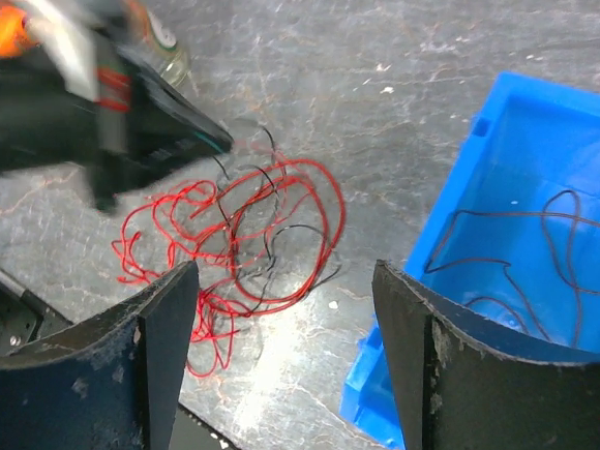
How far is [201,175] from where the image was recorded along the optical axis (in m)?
0.425

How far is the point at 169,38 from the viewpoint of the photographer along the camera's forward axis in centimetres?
41.8

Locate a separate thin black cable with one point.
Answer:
(548, 234)

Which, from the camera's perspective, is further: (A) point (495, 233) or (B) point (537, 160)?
(A) point (495, 233)

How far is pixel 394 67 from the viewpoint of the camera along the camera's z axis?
1.238ft

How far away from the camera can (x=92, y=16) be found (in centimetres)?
17.9

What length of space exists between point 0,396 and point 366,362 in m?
0.203

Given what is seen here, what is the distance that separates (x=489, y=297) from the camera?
0.310 metres

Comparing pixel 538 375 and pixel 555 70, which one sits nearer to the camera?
pixel 538 375

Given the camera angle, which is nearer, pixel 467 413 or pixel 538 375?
pixel 538 375

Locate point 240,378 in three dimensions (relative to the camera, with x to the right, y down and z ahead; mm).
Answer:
(-54, 140, 368)

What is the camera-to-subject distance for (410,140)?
14.13 inches

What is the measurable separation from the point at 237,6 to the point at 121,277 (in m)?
0.331

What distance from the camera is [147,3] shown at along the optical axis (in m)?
0.505

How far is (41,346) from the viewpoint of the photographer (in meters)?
0.076

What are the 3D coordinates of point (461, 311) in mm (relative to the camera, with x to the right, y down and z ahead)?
(39, 21, 98)

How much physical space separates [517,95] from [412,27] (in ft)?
0.617

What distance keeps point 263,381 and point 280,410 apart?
0.029 metres
